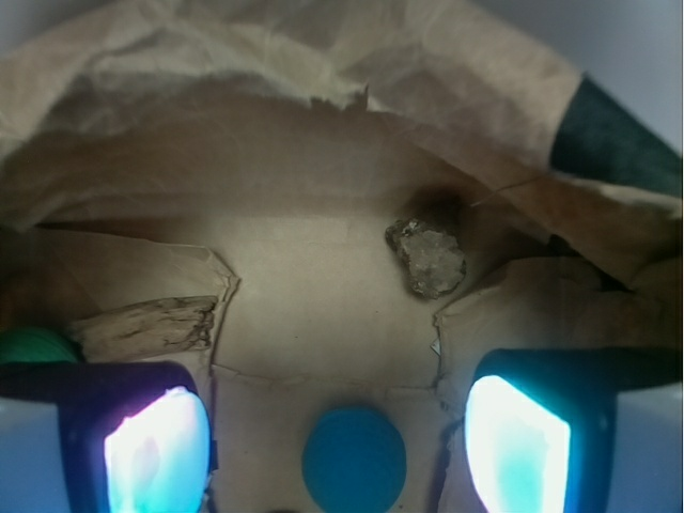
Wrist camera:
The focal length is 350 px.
From the camera, how far is pixel [445, 424]?
(A) 4.4 cm (B) 15.3 cm (C) 8.2 cm
B

distance camera pixel [336, 269]
(A) 30.6 cm (B) 15.7 cm (C) 59.8 cm
B

Depth reading at pixel [435, 211]?
(A) 97.6 cm (B) 52.0 cm (C) 27.7 cm (D) 14.7 cm
D

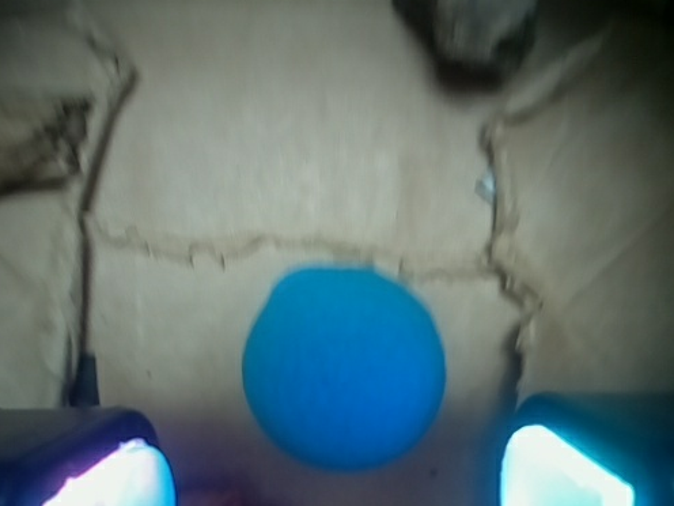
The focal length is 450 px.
From the camera, how far is pixel [265, 144]?
(A) 30.7 cm (B) 11.2 cm (C) 50.9 cm (D) 18.5 cm
B

distance camera pixel [392, 327]
(A) 35.8 cm (B) 7.8 cm (C) 16.8 cm
B

Depth reading at pixel [15, 253]?
(A) 18.2 cm (B) 3.2 cm (C) 5.8 cm (D) 10.2 cm
D

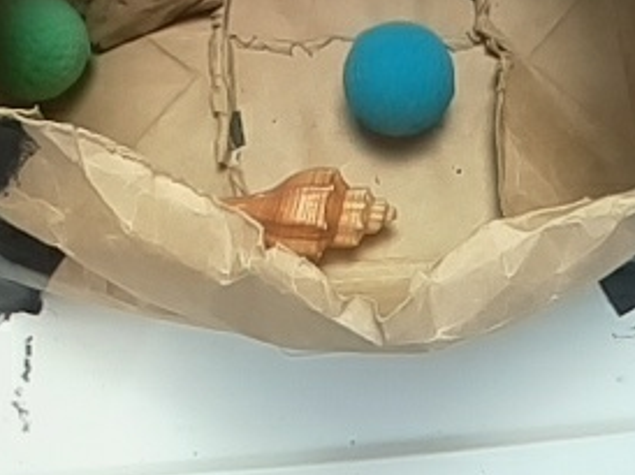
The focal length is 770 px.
From the camera, how far is pixel [228, 337]?
(A) 4.3 cm (B) 8.1 cm (C) 28.7 cm (D) 15.2 cm
C

distance camera pixel [346, 17]
(A) 67.0 cm (B) 31.6 cm
B

Depth reading at pixel [367, 258]?
(A) 62.3 cm (B) 132.5 cm (C) 29.3 cm
C

